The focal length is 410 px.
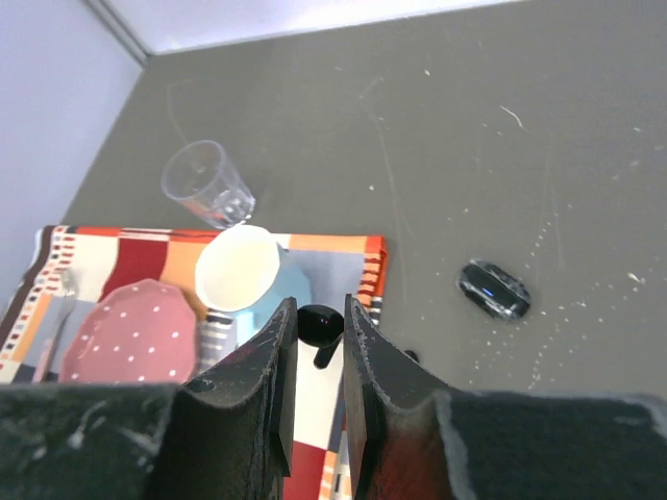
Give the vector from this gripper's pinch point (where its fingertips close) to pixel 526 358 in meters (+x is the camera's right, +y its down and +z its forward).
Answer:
(0.172, 0.071, 0.203)

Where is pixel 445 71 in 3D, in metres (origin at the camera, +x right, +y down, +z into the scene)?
(0.147, -0.238, 0.530)

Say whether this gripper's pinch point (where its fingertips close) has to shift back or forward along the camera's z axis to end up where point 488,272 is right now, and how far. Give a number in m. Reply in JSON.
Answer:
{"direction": "forward", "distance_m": 0.223}

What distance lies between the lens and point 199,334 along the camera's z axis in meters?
0.47

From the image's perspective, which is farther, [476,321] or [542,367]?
[476,321]

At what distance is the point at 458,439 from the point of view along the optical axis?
3.2 cm

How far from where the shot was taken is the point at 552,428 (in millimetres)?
33

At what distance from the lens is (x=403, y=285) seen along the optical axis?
1.374 ft

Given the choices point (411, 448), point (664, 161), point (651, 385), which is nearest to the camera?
point (411, 448)

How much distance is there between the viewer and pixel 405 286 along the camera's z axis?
1.369ft

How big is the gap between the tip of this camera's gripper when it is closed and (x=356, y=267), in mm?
281

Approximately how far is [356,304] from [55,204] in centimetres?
73.4

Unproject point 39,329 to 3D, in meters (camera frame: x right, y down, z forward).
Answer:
(-0.411, 0.107, 0.564)

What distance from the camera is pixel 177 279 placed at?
0.52 meters

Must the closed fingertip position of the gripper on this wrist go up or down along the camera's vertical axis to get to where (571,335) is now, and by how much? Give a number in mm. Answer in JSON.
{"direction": "down", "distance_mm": 51}

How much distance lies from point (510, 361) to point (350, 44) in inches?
19.87

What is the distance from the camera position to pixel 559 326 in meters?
0.35

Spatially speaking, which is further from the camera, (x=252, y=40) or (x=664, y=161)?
(x=252, y=40)

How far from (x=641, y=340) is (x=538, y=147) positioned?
217mm

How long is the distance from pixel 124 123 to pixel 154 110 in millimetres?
64

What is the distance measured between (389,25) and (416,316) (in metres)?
0.45

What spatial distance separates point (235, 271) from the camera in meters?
0.39

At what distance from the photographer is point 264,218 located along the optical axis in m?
0.52

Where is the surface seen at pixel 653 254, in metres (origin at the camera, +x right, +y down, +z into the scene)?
(0.282, 0.001, 0.355)

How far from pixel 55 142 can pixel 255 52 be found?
0.37 meters

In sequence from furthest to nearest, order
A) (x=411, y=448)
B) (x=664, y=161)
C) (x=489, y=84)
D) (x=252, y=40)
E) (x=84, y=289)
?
(x=252, y=40) → (x=84, y=289) → (x=489, y=84) → (x=664, y=161) → (x=411, y=448)
